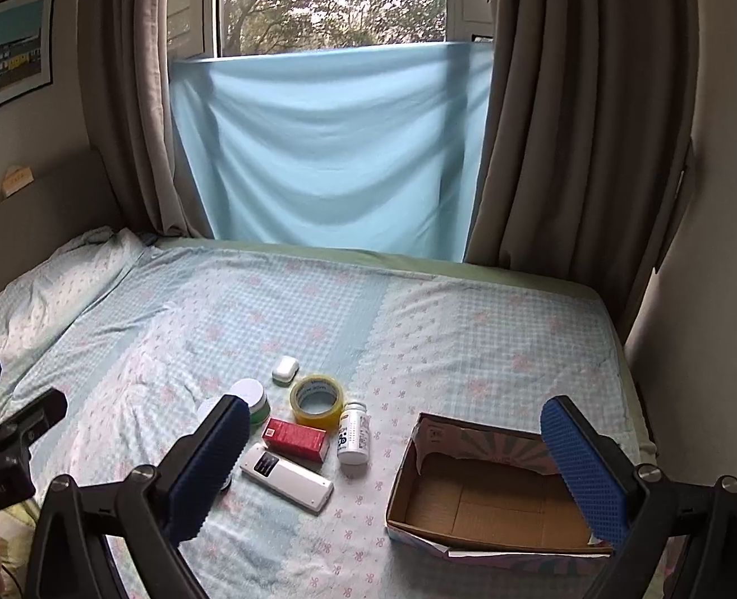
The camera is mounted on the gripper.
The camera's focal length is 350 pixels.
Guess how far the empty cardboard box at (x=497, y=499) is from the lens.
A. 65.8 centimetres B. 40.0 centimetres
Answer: B
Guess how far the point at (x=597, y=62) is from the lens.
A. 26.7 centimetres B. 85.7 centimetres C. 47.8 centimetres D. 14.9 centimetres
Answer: C
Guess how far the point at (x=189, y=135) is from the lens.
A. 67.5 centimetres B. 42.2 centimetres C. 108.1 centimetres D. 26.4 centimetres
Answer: C
